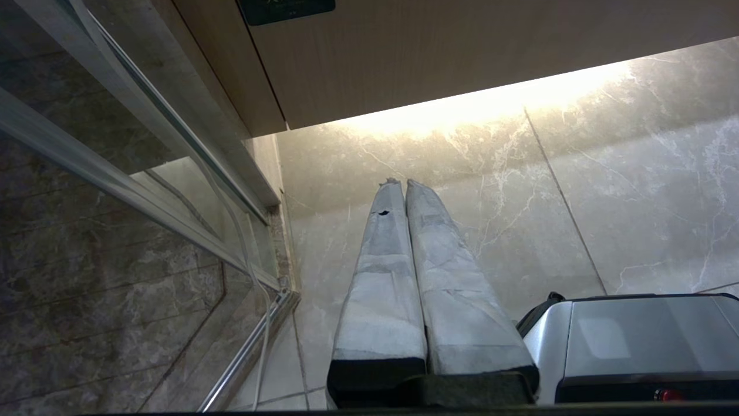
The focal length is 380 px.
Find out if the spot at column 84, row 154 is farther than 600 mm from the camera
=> no
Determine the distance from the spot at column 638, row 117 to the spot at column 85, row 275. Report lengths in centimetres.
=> 121.5 cm
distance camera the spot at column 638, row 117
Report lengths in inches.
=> 34.1 in
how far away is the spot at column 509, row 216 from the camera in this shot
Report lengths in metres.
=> 0.790 m
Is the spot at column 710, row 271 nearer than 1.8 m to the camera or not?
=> yes
